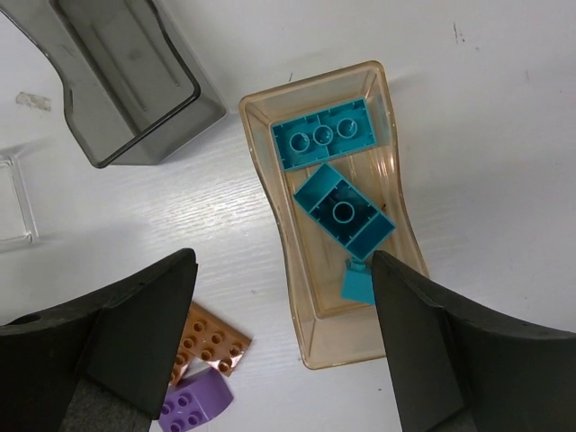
Is it more than 0.1 meters in a straight line from the gripper's fingertips to the teal hollow-side-up brick @ (358, 225)?
A) Yes B) No
B
Must the gripper travel right to line up horizontally with the purple lego @ (201, 396), which stays where it is?
A) Yes B) No
B
Horizontally in the image, is the teal hollow-side-up brick @ (358, 225) on the left or the right of the orange-brown lego @ (209, 339)?
A) left B) right
B
